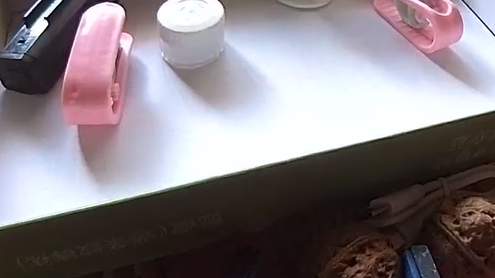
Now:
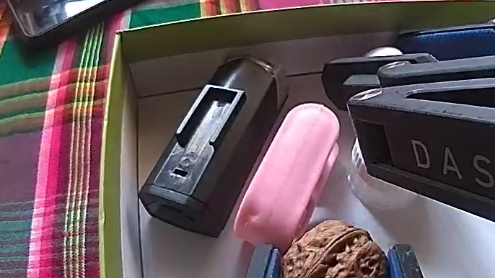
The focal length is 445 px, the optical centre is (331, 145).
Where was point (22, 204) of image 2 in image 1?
out of view
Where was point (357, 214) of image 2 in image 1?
[162, 73]
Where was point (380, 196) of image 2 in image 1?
[179, 54]
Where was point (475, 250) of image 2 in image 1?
[266, 98]
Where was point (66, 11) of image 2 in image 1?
out of view
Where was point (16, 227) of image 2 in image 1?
out of view
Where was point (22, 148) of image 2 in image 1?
out of view
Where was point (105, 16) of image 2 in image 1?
out of view
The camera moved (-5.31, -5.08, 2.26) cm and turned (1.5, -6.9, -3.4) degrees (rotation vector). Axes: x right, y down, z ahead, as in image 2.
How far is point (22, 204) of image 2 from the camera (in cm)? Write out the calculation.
Same point in image 1: out of view, so can't triangulate
Depth ≈ 13.6 cm
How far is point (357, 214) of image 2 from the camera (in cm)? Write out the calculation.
Same point in image 1: (162, 73)
Lens distortion: too large to triangulate
Depth ≈ 14.9 cm
